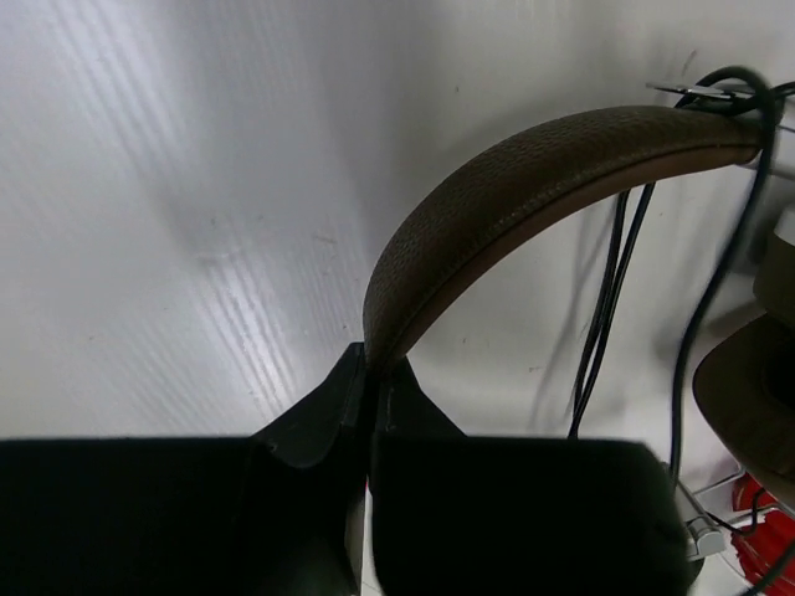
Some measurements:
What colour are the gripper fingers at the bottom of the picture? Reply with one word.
Black
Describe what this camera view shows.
A close-up view of a pale, shiny surface with a pair of brown headphones lying on it, partly out of frame on the right. The black fingers of a gripper are at the bottom, meeting at one end of the visible padded headband. Black cables run across the right side, and something red shows in the lower right corner.
How far is the earcup seen at <752, 386> from the end effector fingertips in centimeters?
13 centimeters
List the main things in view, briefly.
Brown headphones, black cables, black gripper fingers, pale surface, red item
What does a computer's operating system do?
It manages the computer's hardware and lets other programs run on it.
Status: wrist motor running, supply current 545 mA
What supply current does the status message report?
545 mA
